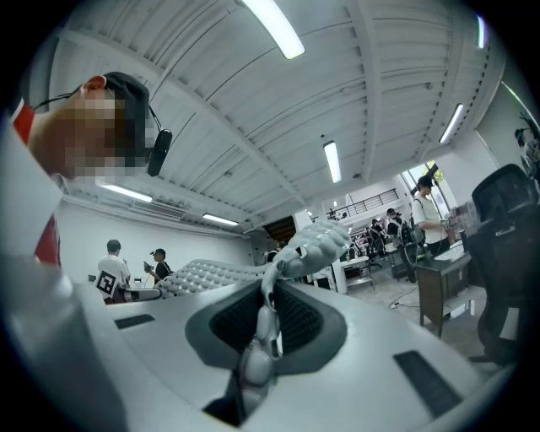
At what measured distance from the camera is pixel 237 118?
6.762ft

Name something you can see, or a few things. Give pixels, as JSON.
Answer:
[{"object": "mat", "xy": [271, 321]}]

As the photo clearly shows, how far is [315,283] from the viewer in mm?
2940

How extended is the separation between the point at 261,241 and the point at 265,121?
13.798ft

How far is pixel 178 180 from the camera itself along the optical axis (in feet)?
10.478

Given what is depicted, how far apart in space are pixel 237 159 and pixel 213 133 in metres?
0.830

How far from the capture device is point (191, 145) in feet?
7.988

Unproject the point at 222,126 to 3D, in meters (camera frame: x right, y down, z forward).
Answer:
(-0.909, -1.687, 1.967)

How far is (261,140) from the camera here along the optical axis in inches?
98.90

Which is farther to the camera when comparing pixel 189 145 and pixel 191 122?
pixel 189 145

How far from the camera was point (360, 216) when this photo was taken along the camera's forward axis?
3.389m

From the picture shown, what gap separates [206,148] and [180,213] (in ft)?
8.011

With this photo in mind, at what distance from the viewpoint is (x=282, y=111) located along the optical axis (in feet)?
6.653

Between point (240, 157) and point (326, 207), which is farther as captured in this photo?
point (326, 207)

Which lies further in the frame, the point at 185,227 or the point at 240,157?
the point at 185,227

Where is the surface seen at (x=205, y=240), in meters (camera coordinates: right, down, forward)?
(-2.418, 0.855, 4.309)

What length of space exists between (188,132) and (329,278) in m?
4.647

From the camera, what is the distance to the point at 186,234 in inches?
146.62
